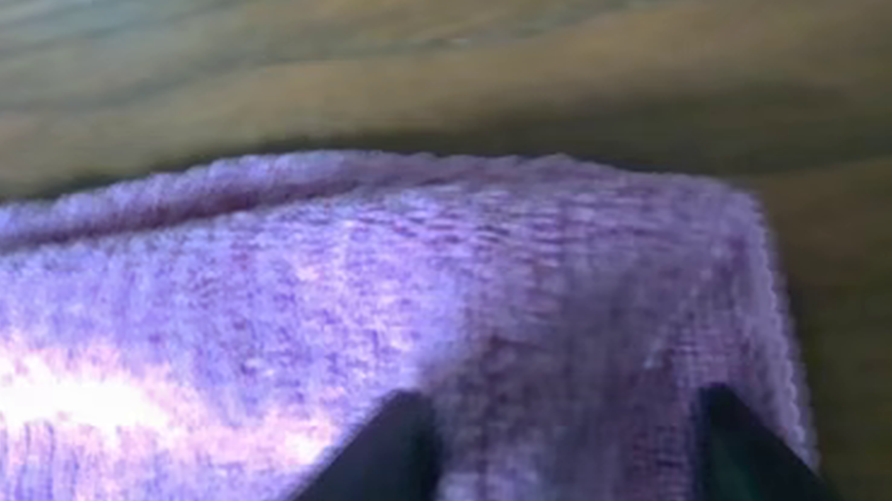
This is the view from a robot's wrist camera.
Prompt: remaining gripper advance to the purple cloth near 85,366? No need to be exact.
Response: Around 4 centimetres

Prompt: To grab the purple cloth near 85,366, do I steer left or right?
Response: Left

